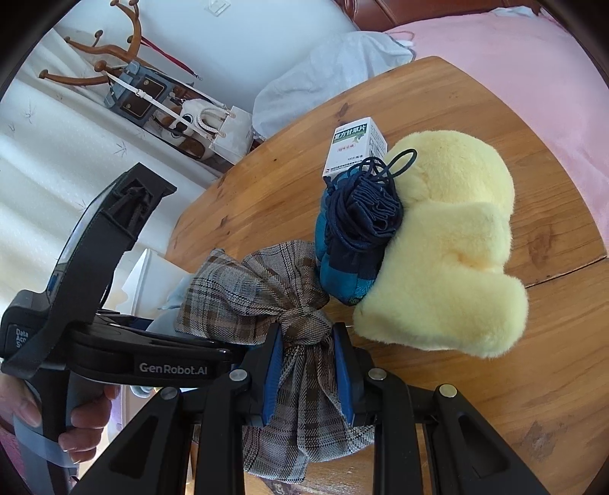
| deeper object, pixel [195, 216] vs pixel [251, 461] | pixel [195, 216] |
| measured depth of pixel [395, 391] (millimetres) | 65 |
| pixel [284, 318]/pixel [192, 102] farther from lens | pixel [192, 102] |
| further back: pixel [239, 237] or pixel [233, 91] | pixel [233, 91] |
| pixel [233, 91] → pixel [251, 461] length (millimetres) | 1110 |
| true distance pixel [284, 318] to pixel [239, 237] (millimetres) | 181 |
